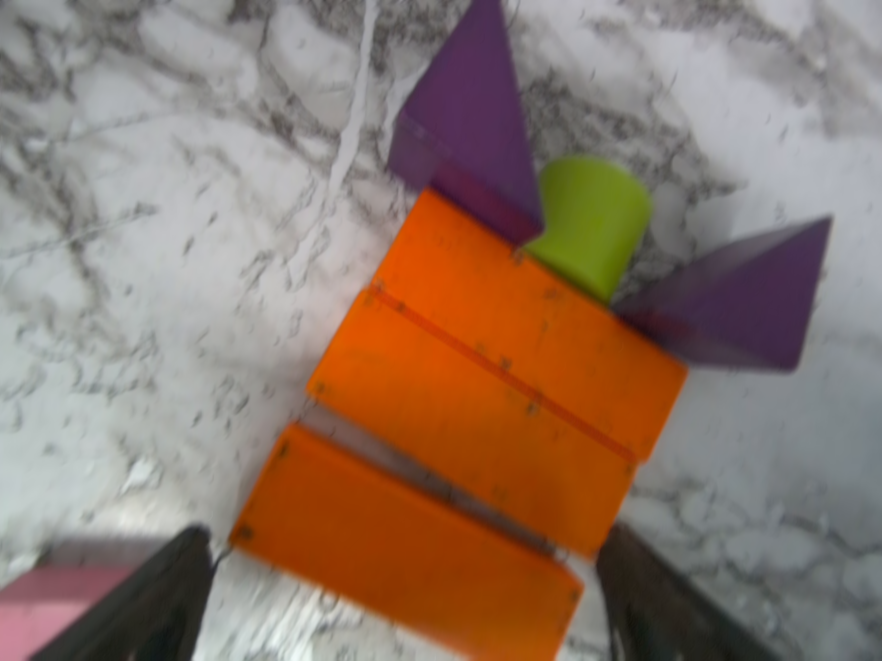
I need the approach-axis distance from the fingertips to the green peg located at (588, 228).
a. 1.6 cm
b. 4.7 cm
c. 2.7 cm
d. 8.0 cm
b
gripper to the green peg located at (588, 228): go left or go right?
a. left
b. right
b
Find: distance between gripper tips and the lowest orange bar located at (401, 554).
0.6 cm
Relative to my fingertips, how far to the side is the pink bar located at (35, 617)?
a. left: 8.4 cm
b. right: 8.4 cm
a
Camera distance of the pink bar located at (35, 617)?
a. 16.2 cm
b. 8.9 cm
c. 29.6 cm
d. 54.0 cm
b
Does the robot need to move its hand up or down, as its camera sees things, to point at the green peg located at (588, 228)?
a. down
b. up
b
